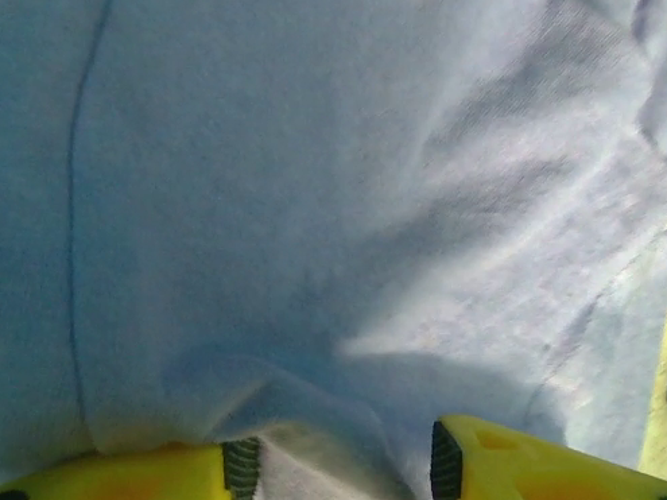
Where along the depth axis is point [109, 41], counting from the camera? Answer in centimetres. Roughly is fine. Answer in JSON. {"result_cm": 8}
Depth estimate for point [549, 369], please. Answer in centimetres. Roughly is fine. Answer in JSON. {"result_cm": 16}
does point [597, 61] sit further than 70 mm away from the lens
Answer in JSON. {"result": true}
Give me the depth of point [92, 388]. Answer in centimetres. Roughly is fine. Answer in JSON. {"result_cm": 8}
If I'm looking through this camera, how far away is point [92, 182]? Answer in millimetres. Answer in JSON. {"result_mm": 76}
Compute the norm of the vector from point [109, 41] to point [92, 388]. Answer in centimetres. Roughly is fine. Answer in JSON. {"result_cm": 5}
